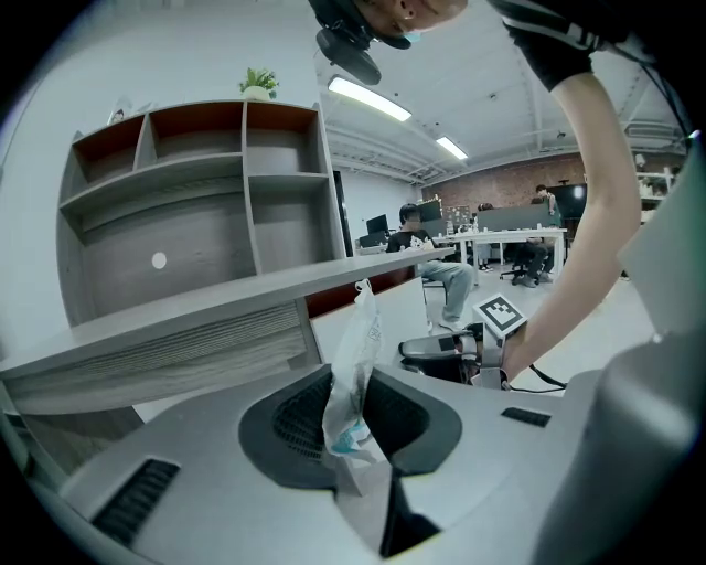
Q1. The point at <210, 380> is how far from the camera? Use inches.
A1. 4.8 inches or so.

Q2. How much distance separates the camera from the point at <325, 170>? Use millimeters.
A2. Depth: 484 millimeters.

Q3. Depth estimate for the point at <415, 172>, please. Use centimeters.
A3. 385.0 centimeters, roughly.

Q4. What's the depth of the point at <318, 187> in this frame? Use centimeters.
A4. Roughly 52.2 centimeters from the viewpoint.

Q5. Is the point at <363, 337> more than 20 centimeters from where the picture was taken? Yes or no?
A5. no

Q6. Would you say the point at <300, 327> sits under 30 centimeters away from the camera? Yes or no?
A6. yes

